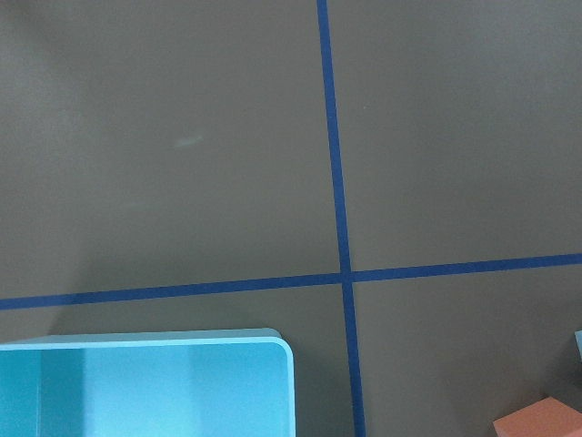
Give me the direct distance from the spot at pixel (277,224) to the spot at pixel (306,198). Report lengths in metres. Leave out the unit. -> 0.038
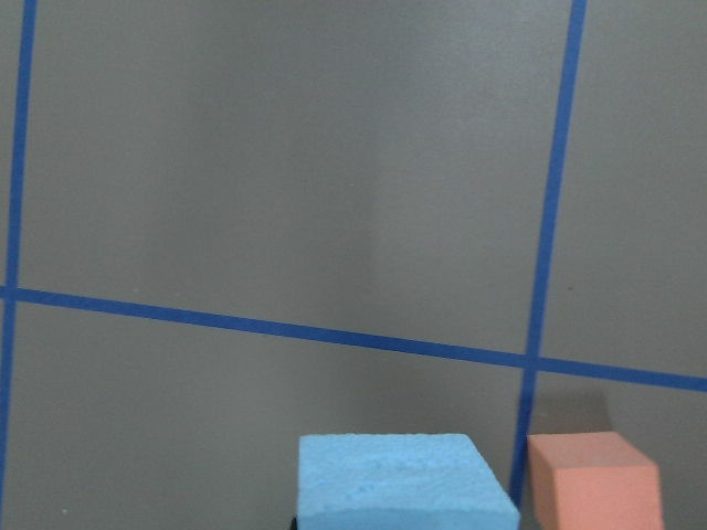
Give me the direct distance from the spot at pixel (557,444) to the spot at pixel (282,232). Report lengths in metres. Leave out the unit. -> 0.243
